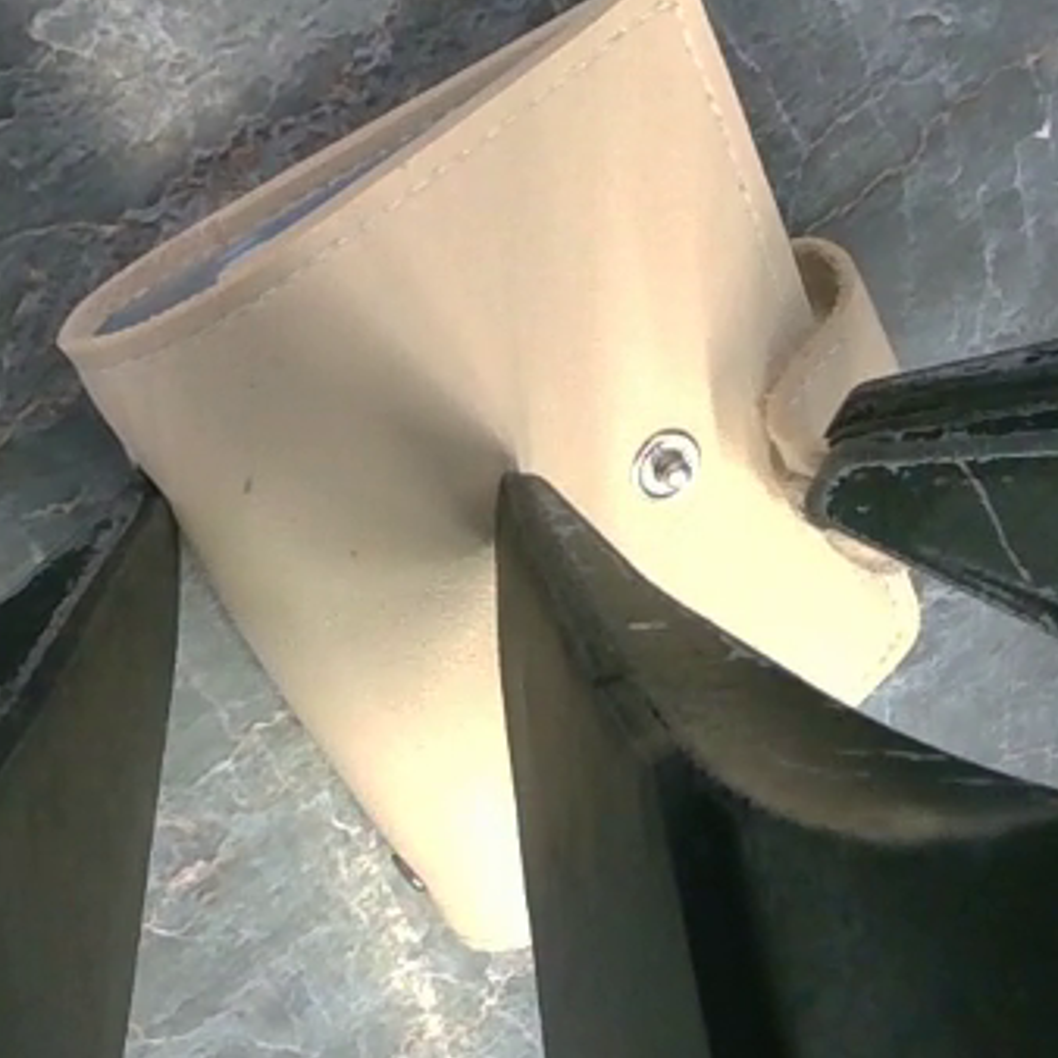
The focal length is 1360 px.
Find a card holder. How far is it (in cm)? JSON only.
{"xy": [514, 292], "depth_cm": 13.9}
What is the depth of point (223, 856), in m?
0.172
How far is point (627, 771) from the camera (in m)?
0.077
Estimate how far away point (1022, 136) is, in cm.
18.7
